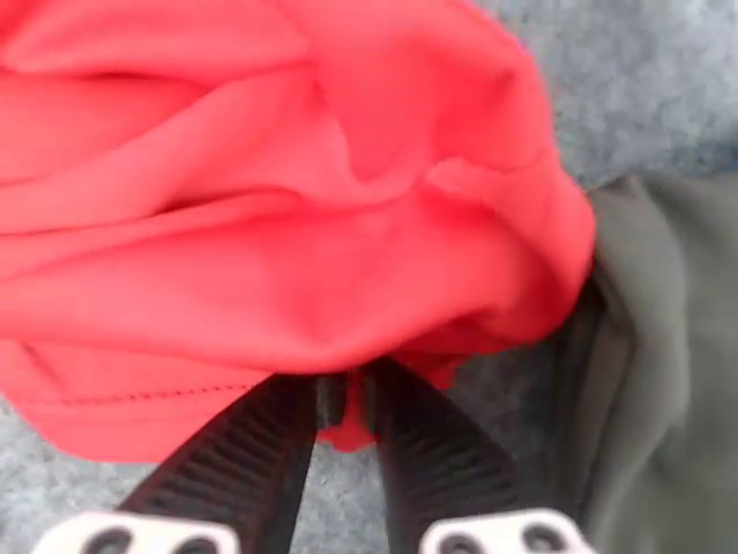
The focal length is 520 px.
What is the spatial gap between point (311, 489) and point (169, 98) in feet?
0.308

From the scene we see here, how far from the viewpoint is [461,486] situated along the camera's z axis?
0.085 meters

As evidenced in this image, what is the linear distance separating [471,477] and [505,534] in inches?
0.56

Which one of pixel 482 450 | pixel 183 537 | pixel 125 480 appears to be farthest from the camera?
pixel 125 480

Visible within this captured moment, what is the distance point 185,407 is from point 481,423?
2.78 inches

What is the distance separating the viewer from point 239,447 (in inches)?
3.68

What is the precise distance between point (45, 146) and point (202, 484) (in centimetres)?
7.5

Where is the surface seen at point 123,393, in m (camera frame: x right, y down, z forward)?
(-0.053, 0.025, 0.114)

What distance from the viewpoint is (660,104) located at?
0.408 feet

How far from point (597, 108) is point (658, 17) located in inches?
0.98

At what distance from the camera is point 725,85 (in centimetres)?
12.6

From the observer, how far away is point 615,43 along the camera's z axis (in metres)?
0.120

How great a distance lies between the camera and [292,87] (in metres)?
0.110

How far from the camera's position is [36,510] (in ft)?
0.389

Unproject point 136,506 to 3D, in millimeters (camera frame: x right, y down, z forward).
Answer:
(-35, 34, 79)

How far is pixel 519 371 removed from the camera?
5.12 inches

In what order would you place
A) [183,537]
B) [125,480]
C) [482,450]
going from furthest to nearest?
[125,480] → [482,450] → [183,537]

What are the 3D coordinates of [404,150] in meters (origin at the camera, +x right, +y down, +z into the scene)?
(0.008, -0.028, 0.115)

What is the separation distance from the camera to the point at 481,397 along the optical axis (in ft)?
0.426

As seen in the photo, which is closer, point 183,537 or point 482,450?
point 183,537

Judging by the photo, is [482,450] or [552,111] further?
[552,111]

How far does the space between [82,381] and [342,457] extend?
0.197ft
